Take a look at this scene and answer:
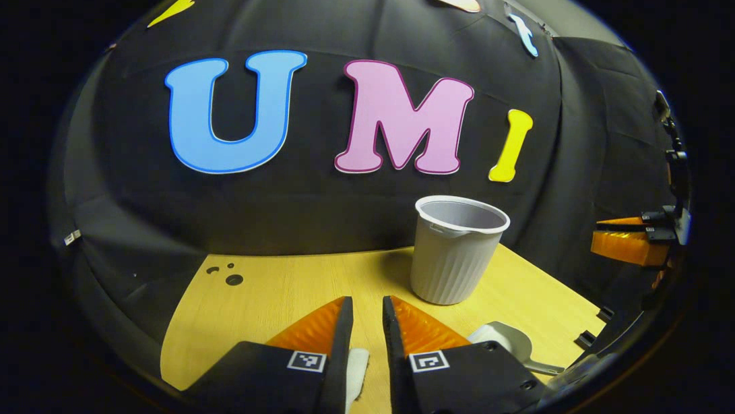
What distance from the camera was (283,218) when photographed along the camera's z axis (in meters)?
0.507

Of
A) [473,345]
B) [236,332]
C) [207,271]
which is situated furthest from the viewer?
[207,271]

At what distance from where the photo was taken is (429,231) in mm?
406

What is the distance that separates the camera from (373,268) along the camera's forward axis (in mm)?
595

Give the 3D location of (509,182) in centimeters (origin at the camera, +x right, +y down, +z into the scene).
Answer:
(49.0, -9.2, 62.1)

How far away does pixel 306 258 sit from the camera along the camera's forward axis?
0.617 meters

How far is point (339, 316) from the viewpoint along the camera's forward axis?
108mm

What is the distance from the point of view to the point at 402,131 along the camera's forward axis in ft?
1.500

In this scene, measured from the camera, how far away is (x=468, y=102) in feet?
1.468

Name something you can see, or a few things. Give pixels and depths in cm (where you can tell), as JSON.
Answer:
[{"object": "dustpan", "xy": [506, 341]}, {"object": "desktop", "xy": [283, 291], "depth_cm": 46.7}, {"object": "bin", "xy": [457, 254], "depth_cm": 37.9}]

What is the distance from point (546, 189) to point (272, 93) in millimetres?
1035

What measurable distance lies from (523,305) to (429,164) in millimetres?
511

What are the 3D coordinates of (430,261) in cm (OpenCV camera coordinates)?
(13.1, 13.1, 42.4)

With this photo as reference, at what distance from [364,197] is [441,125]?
28.2 centimetres

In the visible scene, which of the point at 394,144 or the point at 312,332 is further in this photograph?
the point at 394,144

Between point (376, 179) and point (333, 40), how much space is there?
15.07 inches

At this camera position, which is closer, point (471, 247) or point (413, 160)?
point (471, 247)

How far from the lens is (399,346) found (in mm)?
81
